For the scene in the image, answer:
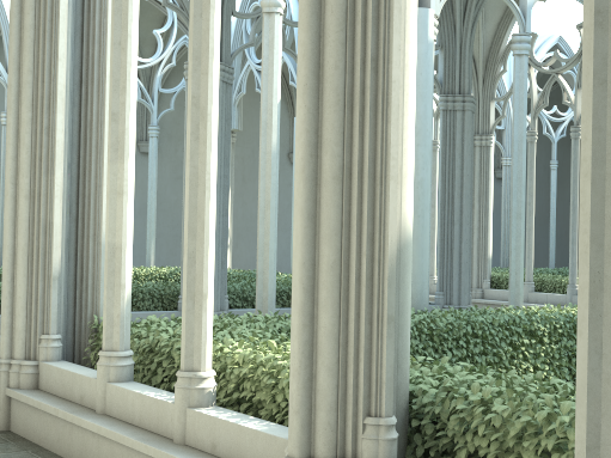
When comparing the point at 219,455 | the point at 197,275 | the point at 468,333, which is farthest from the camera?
the point at 468,333

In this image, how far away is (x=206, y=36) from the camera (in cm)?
665

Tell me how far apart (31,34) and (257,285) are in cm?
310

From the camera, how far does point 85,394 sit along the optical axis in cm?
802

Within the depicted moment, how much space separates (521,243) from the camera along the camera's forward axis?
39.6ft

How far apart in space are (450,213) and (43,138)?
962 centimetres

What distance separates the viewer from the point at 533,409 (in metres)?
4.76

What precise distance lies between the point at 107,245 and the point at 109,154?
25.7 inches

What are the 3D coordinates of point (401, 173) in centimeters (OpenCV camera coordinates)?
(47, -27, 514)

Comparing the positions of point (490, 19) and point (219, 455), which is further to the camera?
point (490, 19)

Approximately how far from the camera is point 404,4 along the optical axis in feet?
16.9

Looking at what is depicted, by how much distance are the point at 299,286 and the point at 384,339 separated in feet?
1.58

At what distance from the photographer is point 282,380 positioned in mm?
6422

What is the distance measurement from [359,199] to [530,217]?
59.2 ft

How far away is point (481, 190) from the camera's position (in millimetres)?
23763

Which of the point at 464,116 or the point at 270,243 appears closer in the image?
the point at 270,243

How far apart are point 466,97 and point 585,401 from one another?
13885 mm

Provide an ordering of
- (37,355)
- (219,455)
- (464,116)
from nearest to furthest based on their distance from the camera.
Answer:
1. (219,455)
2. (37,355)
3. (464,116)

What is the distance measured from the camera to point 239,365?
7.12 m

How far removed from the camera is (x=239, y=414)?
6.37m

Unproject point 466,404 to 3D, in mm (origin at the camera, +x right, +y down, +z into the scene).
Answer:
(816, 889, 5322)

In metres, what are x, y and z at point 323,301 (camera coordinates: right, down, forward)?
(0.09, 0.35, 5.09)

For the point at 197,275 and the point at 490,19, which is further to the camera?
the point at 490,19
